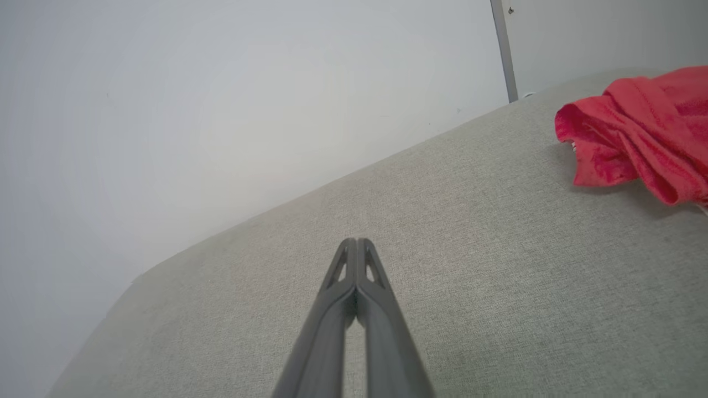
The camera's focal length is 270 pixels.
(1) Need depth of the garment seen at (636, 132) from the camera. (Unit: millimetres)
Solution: 195 mm
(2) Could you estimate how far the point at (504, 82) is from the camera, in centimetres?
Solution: 55.8 cm
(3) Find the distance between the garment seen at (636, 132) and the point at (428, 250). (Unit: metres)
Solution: 0.182 m
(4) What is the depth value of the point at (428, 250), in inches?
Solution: 10.2 in
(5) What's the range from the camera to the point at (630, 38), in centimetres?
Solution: 52.2 cm
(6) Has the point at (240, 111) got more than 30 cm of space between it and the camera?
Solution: yes
